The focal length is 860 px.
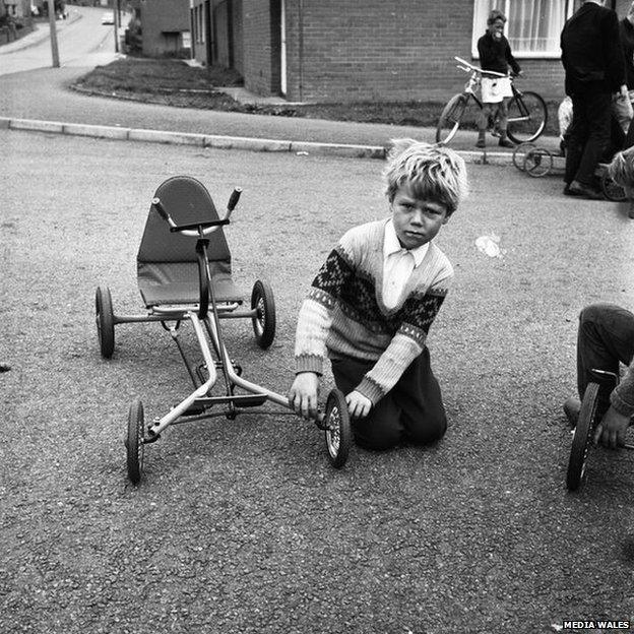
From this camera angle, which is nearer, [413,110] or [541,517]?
[541,517]

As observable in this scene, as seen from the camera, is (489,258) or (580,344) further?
(489,258)

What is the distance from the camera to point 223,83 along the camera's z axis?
71.4 ft

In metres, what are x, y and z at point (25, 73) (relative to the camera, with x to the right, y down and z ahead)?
(-8.67, -7.25, 25.72)

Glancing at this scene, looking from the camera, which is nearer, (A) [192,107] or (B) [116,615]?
(B) [116,615]

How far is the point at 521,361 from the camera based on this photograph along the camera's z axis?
468 centimetres

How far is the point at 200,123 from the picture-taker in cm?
1322

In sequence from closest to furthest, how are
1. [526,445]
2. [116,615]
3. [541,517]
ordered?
1. [116,615]
2. [541,517]
3. [526,445]

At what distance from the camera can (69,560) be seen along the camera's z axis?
9.25 ft

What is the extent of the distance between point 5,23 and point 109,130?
49606 millimetres

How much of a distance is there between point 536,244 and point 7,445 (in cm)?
484

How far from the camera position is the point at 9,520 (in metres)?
3.03

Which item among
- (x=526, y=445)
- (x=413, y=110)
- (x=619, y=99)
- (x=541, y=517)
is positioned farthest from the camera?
(x=413, y=110)

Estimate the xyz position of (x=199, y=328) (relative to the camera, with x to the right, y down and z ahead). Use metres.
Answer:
(-0.54, 0.05, 3.99)

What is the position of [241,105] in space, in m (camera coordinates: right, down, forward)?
(-1.40, -3.91, 15.95)

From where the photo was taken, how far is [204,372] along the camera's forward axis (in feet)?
14.3

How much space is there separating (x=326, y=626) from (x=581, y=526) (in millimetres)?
1079

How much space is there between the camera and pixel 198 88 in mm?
20344

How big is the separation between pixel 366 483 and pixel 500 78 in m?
9.35

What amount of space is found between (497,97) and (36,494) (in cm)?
968

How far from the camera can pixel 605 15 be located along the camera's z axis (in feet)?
27.9

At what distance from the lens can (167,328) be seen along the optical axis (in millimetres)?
4551

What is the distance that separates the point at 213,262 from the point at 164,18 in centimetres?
4614
